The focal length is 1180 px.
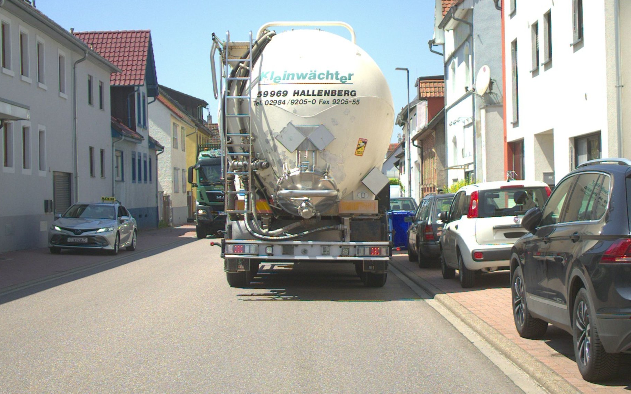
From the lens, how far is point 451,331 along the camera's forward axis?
12.7m

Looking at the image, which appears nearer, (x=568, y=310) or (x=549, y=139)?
(x=568, y=310)

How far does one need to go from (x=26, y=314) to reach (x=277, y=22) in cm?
523

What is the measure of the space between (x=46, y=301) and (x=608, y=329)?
1112 cm

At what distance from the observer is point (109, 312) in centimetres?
1489

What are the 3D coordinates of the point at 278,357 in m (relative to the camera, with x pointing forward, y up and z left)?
(10.62, -1.44, 0.33)

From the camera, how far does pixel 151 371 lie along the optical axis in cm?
973

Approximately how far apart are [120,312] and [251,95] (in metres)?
3.39

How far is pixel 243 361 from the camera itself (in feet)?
33.5

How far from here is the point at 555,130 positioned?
2648 centimetres

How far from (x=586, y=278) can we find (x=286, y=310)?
6639 mm

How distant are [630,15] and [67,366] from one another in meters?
13.2

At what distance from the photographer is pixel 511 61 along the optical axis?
37.8 metres

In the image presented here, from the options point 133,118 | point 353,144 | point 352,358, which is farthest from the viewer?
point 133,118

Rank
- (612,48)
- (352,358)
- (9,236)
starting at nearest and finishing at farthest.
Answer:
(352,358) → (612,48) → (9,236)

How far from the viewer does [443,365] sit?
1007 centimetres

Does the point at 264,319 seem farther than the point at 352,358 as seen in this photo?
Yes

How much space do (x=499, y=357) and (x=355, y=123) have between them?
5.79 m

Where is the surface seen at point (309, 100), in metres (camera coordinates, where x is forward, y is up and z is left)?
(15.75, 1.27, 0.08)

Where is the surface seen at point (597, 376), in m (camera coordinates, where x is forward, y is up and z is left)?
(8.49, -1.29, -2.03)

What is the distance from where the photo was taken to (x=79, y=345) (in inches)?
462

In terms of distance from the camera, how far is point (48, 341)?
1215 cm

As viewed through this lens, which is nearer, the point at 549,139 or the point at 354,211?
the point at 354,211
